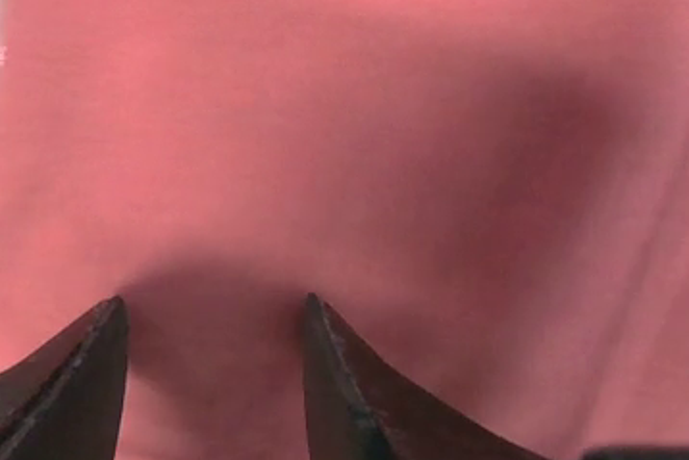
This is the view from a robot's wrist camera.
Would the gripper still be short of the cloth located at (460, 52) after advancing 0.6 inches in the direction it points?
Yep.
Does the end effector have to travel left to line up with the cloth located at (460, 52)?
Nope.
